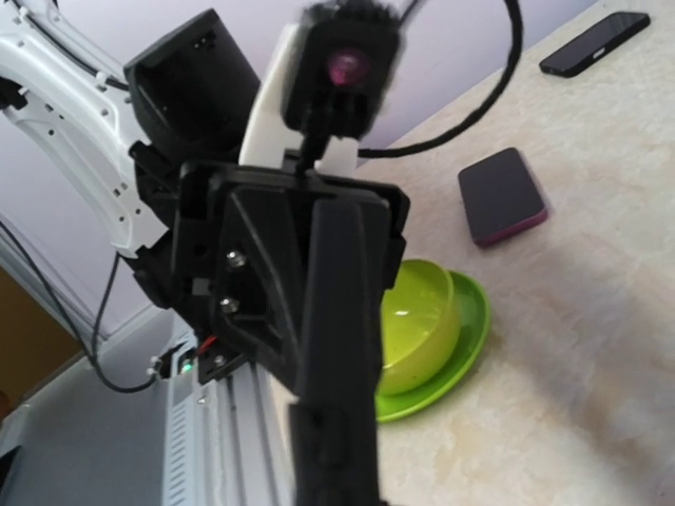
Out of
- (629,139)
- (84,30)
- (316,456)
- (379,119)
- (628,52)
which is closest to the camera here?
(316,456)

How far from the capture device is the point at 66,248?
0.775 m

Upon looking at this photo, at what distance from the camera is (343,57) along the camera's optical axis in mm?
177

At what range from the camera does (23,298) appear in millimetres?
853

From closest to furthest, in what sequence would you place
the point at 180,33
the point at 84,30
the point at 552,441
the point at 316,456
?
1. the point at 316,456
2. the point at 180,33
3. the point at 552,441
4. the point at 84,30

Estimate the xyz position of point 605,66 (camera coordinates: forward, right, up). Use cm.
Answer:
(58.3, 32.7, 22.3)

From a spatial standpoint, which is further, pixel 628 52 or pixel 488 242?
pixel 628 52

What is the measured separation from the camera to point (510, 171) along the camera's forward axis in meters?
0.518

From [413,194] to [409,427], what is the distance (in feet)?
1.048

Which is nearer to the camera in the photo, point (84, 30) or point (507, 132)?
point (507, 132)

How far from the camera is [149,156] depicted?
1.093 ft

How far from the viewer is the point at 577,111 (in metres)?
0.548

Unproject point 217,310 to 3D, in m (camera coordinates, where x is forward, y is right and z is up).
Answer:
(0.209, -0.045, -0.022)

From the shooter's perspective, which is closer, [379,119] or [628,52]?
[628,52]

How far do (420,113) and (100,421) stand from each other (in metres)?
0.633

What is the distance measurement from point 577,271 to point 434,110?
1.636ft

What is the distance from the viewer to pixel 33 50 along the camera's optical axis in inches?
13.45

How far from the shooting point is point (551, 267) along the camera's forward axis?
0.401 m

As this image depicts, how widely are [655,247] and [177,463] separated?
444mm

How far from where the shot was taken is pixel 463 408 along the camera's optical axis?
0.350 metres

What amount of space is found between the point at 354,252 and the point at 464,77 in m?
0.774

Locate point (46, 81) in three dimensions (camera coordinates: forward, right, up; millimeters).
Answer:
(344, -202, 122)

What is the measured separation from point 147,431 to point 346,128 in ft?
1.545
